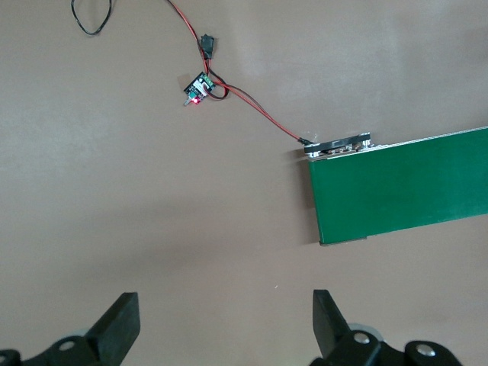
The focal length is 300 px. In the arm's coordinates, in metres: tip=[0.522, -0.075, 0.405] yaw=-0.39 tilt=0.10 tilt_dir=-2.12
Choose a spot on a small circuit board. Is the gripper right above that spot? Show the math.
Small circuit board: at (197, 91)
Where the gripper would land: (244, 178)
Gap right in the picture ≈ -0.082 m
Gap up in the picture ≈ 0.163 m
Picture right, in the arm's axes = (cos(yaw), sin(yaw)) = (cos(-0.39), sin(-0.39)) = (0.925, -0.380)
Picture up, in the arm's axes = (-sin(yaw), cos(yaw)) = (0.380, 0.925)
Move = gap right × picture right + gap up × picture up = -0.082 × (0.925, -0.380) + 0.163 × (0.380, 0.925) = (-0.014, 0.182) m
New position = tip + move = (0.522, -0.075) + (-0.014, 0.182) = (0.508, 0.107) m
Length of the move = √((-0.014)² + 0.182²) = 0.183 m
Lined up (within 0.02 m)? 0.183 ≥ 0.02, so no
